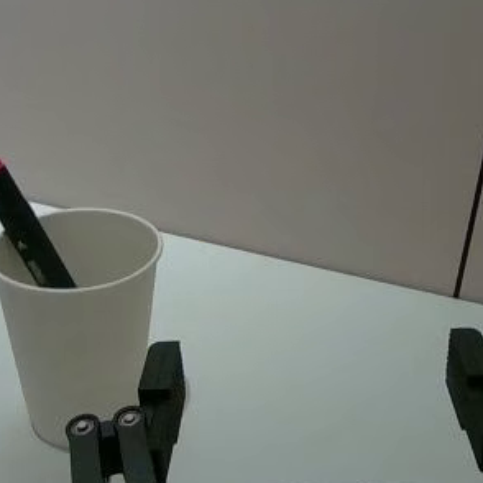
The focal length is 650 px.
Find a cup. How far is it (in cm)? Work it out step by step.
Location: (76, 329)
Edges: (9, 344), (152, 305)
Apparent size = √((152 - 9)² + (344 - 305)²) = 148 px
Real size ≈ 7.2 cm
Distance from the camera = focal length · real size / apparent size = 650 · 7.2 / 148 = 31.6 cm
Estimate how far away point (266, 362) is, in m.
0.435
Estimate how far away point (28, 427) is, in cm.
36.5
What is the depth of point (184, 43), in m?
0.516
